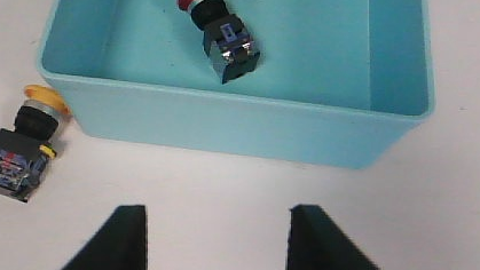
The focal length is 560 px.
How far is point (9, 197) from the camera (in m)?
0.40
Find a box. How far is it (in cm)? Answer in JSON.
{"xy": [338, 86], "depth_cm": 45.5}
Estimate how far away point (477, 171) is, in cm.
43.2
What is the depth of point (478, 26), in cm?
49.2
